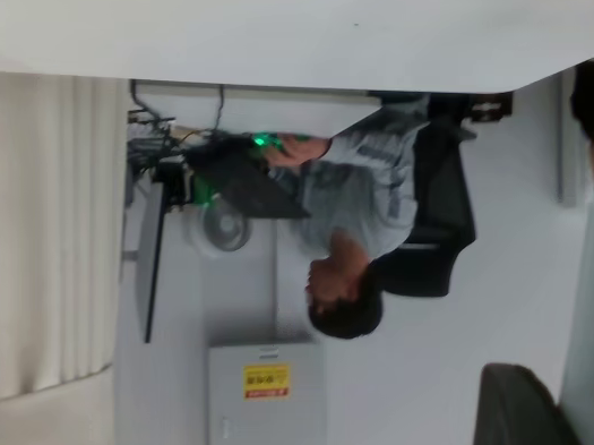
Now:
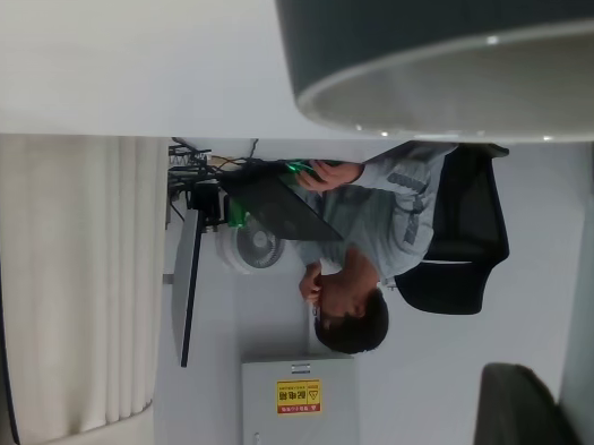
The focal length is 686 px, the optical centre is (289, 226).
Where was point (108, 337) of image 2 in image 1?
[62, 293]
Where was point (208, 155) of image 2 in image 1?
[172, 125]
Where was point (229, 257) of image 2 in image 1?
[195, 240]
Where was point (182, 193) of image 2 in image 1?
[146, 171]
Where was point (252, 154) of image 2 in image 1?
[218, 125]
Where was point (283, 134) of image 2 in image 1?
[247, 76]
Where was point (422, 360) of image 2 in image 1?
[389, 345]
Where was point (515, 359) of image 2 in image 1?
[480, 343]
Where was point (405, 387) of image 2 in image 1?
[372, 372]
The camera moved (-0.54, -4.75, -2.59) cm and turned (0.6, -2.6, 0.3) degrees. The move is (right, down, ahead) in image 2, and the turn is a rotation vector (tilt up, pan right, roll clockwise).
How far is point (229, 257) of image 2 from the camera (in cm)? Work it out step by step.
Match in image 1: (195, 240)
Lens distortion: small
Corrected for the turn = (195, 240) rotated by (-0.6, 2.6, -0.3) degrees = (227, 248)
Shift in y = 248 - 257 = -9 px, too small to triangulate
Estimated depth ≈ 356.4 cm
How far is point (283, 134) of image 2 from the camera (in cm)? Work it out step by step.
Match in image 1: (247, 76)
Lens distortion: small
Corrected for the turn = (247, 76) rotated by (-0.6, 2.6, -0.3) degrees = (277, 84)
Shift in y = 84 - 134 = -50 px
Pixels from centre = 84 - 226 = -142 px
Depth = (focal length × move down - pixels from centre × move ahead) / shift = (686 × (-4.75) - (-142) × (-2.59)) / (-50) = (-3258.5 - 367.78) / (-50) = -3626.28 / (-50) = 72.5 cm
